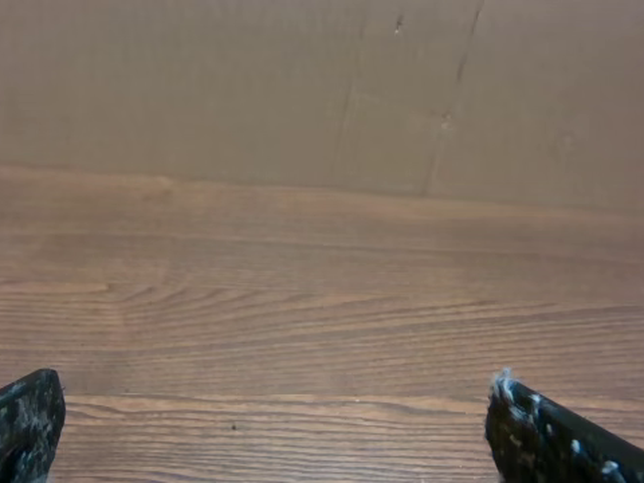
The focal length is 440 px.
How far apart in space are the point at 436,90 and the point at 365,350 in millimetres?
395

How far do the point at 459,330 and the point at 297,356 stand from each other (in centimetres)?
15.5

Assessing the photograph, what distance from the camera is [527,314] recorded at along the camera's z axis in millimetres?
440

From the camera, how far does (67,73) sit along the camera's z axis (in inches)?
19.53

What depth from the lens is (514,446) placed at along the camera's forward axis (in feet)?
0.29

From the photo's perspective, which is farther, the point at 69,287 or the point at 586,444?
the point at 69,287

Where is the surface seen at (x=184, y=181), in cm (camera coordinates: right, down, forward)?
(-18.7, -8.1, 57.7)

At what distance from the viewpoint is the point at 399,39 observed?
557 mm

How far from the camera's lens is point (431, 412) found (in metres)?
0.31

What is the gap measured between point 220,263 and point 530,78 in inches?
19.28

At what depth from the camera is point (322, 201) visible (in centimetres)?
59.4

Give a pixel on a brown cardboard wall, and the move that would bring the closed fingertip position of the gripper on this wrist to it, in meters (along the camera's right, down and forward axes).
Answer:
(281, 81), offset (-0.043, -0.238, 0.458)

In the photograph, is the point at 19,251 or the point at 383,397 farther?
the point at 19,251

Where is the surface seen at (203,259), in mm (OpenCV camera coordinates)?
(-119, 18, 428)

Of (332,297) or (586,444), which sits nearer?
(586,444)

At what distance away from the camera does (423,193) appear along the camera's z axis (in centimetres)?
67.0

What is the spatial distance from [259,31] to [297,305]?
0.34m

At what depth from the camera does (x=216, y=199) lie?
547mm
